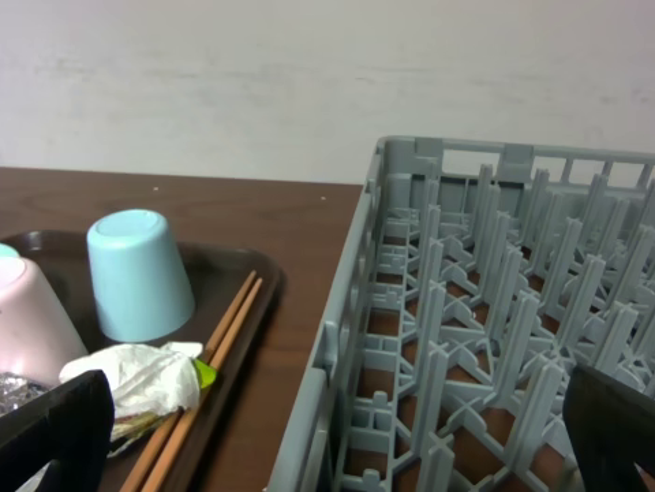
For the black tray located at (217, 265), what's the left/right correction for the gripper?
12.1 cm left
How far ahead, along the approach direction, is the black tray from the gripper fingers?
31.0 cm
